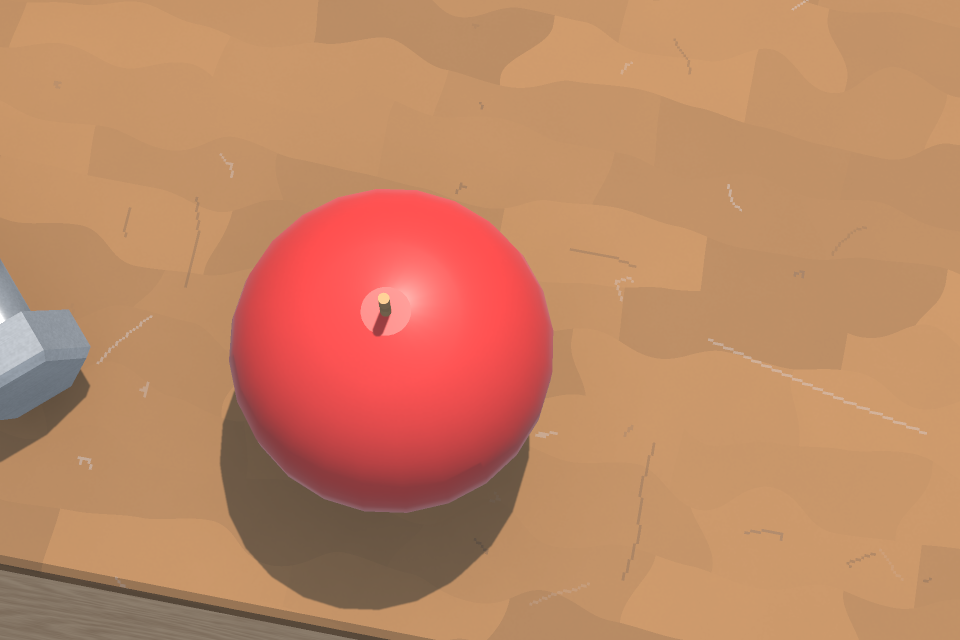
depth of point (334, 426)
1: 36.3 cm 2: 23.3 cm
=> 1
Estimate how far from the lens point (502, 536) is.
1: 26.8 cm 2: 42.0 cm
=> 2
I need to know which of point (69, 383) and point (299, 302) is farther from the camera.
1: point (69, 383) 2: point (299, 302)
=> 1
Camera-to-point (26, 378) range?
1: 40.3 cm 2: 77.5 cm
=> 1
